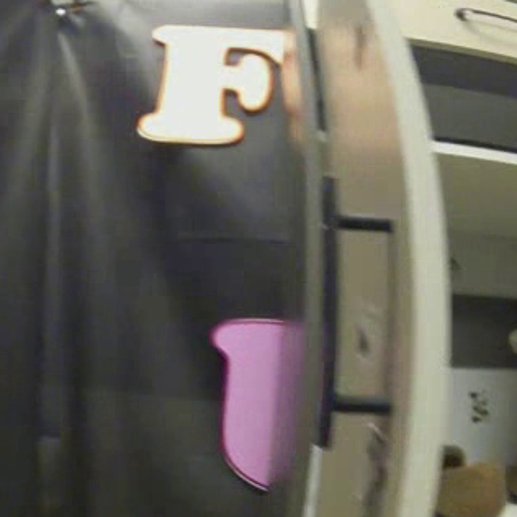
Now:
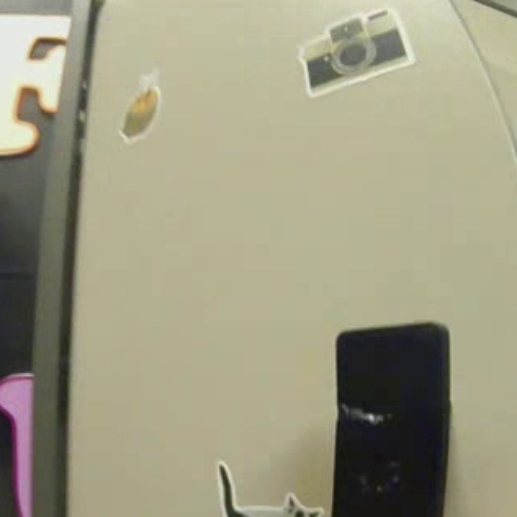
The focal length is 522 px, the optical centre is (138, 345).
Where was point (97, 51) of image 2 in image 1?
[321, 70]
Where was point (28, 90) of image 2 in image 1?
[229, 91]
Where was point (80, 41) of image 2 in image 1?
[308, 62]
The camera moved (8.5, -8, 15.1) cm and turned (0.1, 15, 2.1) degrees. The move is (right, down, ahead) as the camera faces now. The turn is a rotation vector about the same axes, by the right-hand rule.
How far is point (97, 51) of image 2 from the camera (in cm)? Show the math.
Same point in image 1: (321, 70)
Lens distortion: too large to triangulate
Estimated depth ≈ 32.8 cm
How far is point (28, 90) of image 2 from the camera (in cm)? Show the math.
Same point in image 1: (229, 91)
Lens distortion: too large to triangulate
Estimated depth ≈ 66.4 cm
